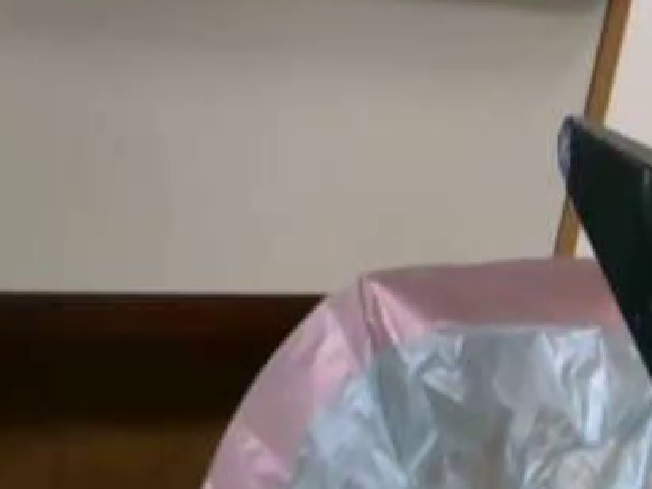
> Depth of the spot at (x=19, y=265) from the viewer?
Somewhere near 382 mm.
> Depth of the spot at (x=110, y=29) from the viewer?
Somewhere near 352 mm.
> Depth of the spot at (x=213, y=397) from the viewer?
Somewhere near 727 mm.
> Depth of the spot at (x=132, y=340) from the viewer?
Somewhere near 761 mm.
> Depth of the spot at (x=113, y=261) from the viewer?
Somewhere near 400 mm.
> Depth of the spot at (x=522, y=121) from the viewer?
Somewhere near 453 mm.
